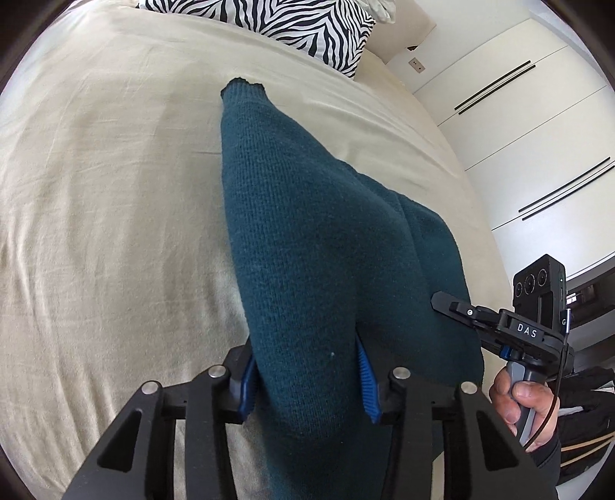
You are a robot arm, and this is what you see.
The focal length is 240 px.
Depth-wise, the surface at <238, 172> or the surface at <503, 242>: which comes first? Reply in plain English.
Looks like the surface at <238, 172>.
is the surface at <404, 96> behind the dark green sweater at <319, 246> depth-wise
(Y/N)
Y
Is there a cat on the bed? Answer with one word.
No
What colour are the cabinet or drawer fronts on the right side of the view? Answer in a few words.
White
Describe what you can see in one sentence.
A dark teal knitted item lies on a bed with a cream sheet, held by my black gripper and by another hand-held gripper marked DAS, with a zebra-striped pillow and white drawers in the background.
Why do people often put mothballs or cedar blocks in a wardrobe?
They help keep moths from damaging clothes, especially woollen ones.
